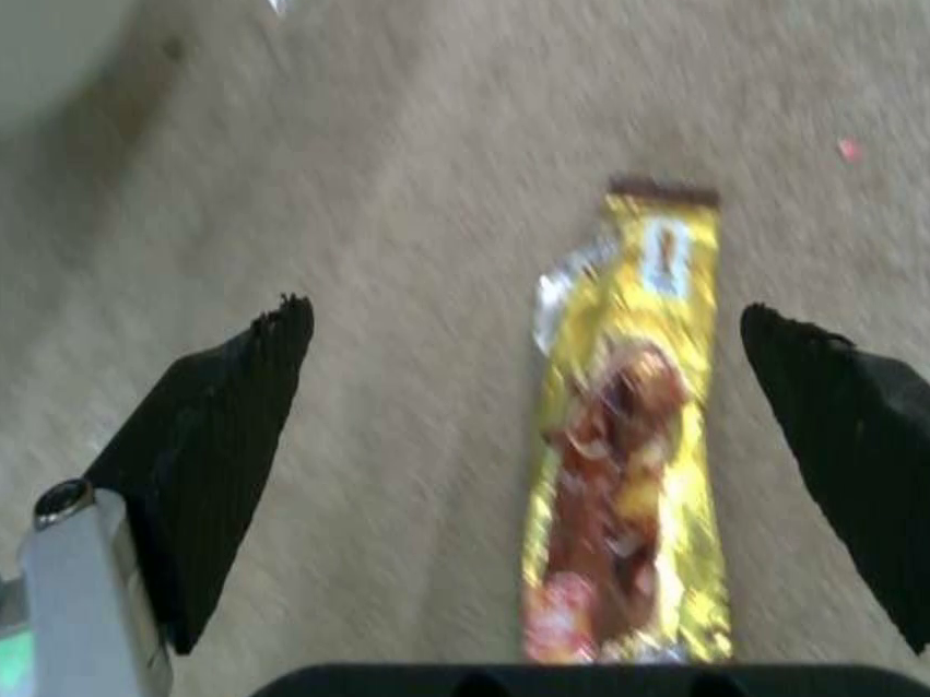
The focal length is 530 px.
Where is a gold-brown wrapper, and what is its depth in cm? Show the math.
Location: (623, 559)
Endpoints: (536, 423), (703, 419)
Span in the image = sqrt((703 - 536)^2 + (423 - 419)^2) = 167 px
True span: about 6.6 cm
Depth = focal length * true span / span in the image = 530 * 6.6 / 167 = 20.9 cm
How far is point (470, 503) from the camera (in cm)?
22.5
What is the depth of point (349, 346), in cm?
25.5
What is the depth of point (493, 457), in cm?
23.0
